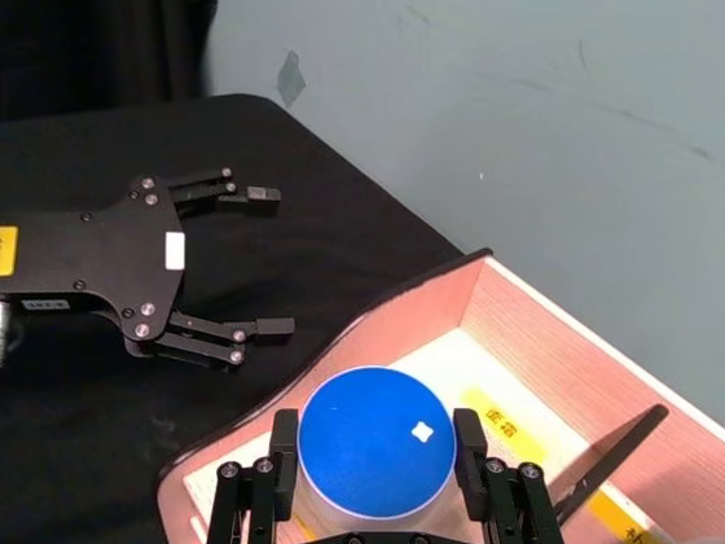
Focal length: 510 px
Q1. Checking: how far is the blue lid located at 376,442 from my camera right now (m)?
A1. It's 0.151 m away.

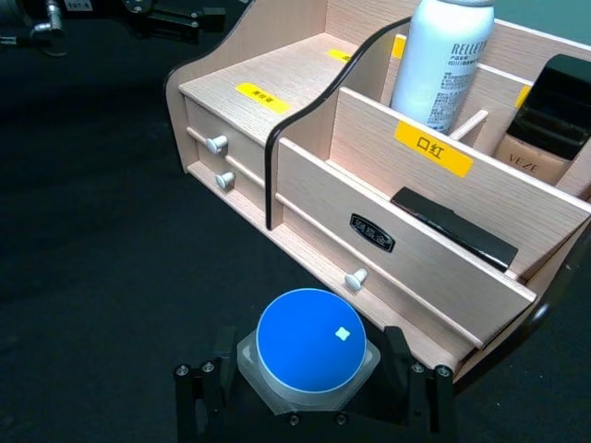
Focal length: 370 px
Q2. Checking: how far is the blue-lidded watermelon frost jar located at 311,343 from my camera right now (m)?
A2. It's 0.174 m away.

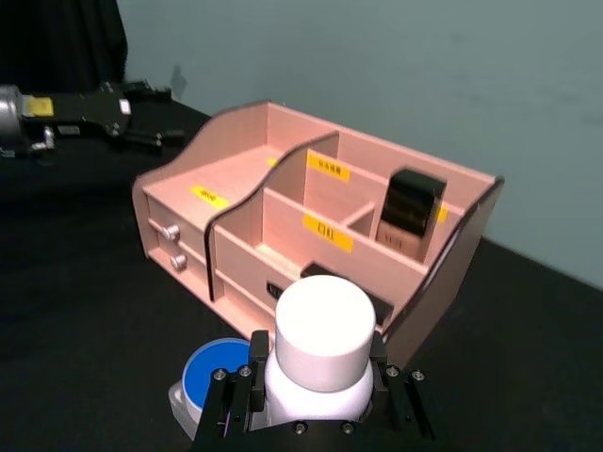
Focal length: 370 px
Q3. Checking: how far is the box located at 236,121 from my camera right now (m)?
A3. It's 0.419 m away.

